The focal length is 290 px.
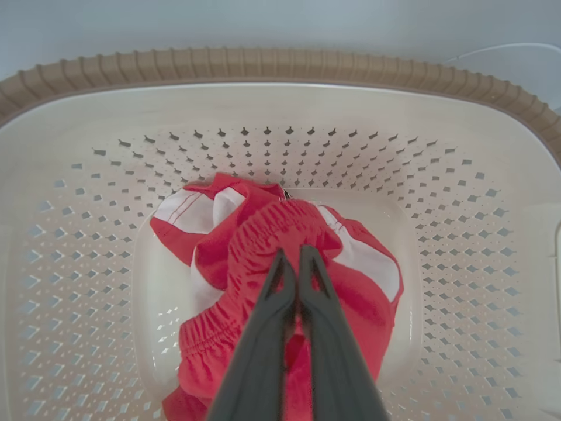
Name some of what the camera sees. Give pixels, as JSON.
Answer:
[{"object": "basket", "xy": [261, 62]}]

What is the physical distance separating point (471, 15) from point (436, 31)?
19mm

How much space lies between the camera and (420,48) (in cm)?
17.7

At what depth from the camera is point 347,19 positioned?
0.494ft

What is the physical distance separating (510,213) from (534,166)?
28 millimetres

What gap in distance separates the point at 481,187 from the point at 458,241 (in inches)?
1.56

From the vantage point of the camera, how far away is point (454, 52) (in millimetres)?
181

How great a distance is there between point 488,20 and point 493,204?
0.10 meters

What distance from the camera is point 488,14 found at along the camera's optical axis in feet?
0.48

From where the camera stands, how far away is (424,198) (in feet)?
0.62

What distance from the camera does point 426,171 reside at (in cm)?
17.8

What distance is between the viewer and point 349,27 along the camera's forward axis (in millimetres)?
157

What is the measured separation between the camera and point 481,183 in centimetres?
15.1

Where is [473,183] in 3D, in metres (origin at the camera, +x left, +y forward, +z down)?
(-0.112, 0.156, -0.016)

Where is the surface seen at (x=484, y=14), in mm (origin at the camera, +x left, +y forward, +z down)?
(-111, 146, -108)
